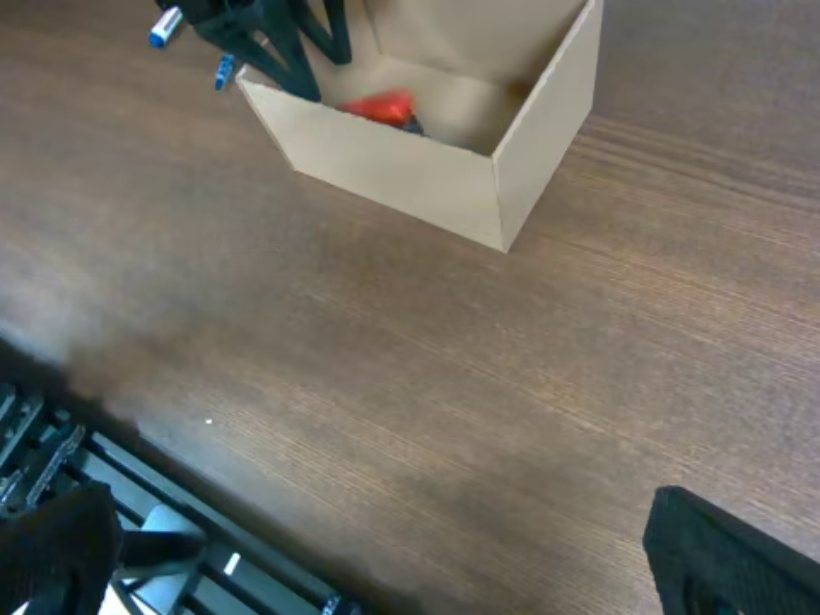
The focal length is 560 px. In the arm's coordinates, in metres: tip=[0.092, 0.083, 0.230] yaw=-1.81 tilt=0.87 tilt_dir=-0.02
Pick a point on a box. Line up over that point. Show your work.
Box: at (494, 58)
Where the gripper would land: (493, 536)
Error right in the picture: about 0.027 m
Error up in the picture: about 0.330 m
Picture right, in the arm's axes = (cos(yaw), sin(yaw)) = (cos(-1.81), sin(-1.81)) = (-0.237, -0.972)
Picture up, in the arm's axes = (-sin(yaw), cos(yaw)) = (0.972, -0.237)
Move = error right * picture right + error up * picture up = 0.027 * (-0.237, -0.972) + 0.330 * (0.972, -0.237) = (0.314, -0.104) m
Target = tip + move = (0.092, 0.083) + (0.314, -0.104) = (0.406, -0.021) m
Distance to move = sqrt(0.314^2 + (-0.104)^2) = 0.331 m
Lined up before moving (within 0.02 m)? 0.331 >= 0.02, so no
